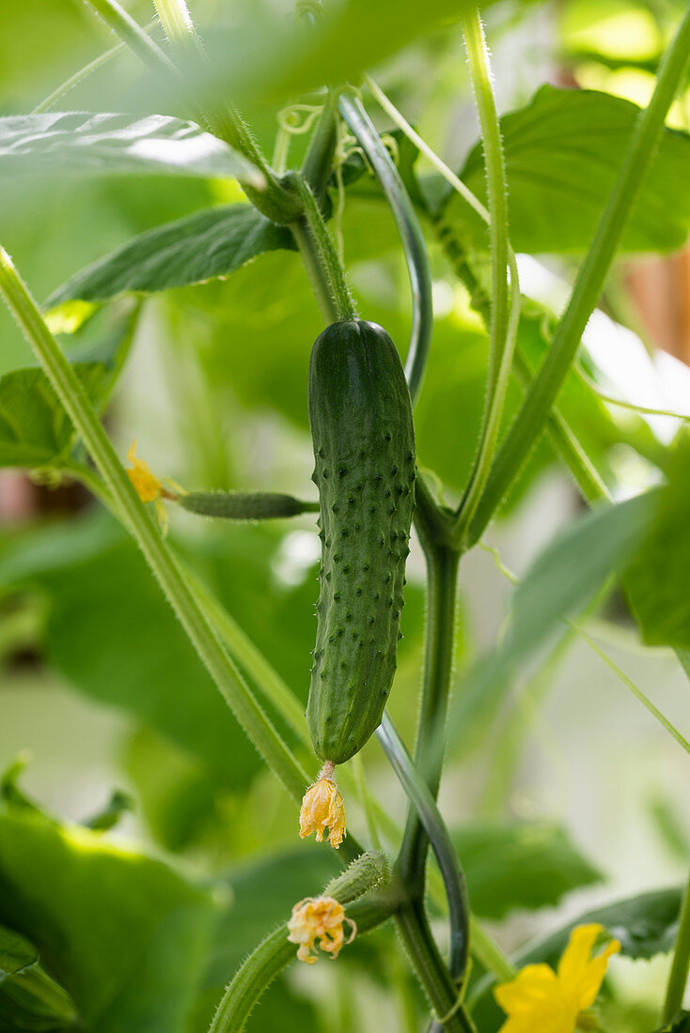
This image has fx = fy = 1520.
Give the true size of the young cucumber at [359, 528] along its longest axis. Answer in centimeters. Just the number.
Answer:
11.1
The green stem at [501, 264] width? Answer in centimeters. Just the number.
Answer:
0.6
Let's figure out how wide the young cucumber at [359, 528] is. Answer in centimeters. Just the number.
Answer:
2.3
